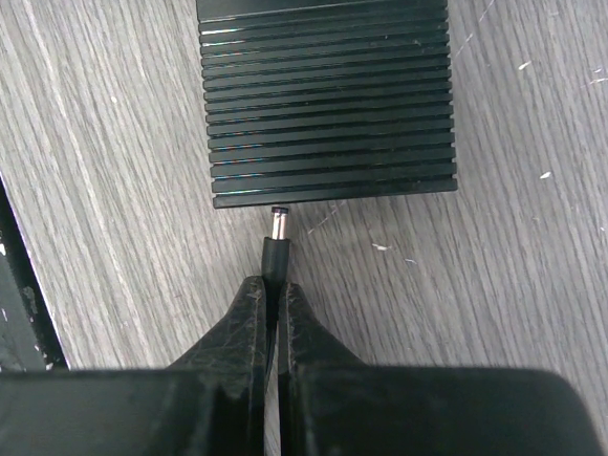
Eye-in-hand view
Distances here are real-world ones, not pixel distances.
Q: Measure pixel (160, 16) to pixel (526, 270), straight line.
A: 0.143 meters.
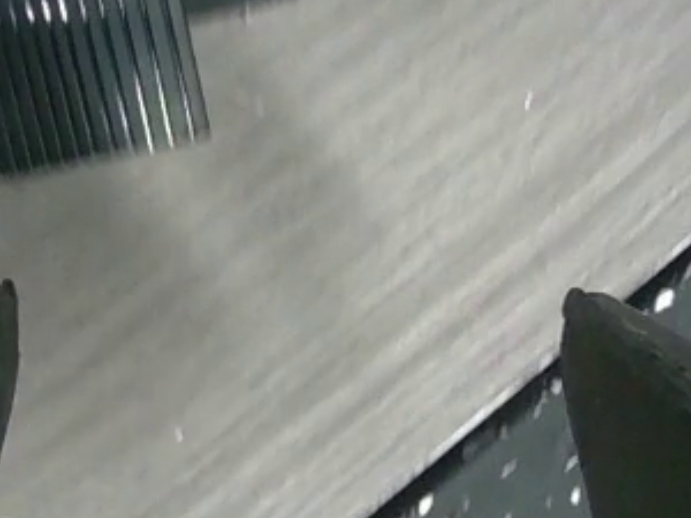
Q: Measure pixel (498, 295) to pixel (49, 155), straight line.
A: 0.116 meters.
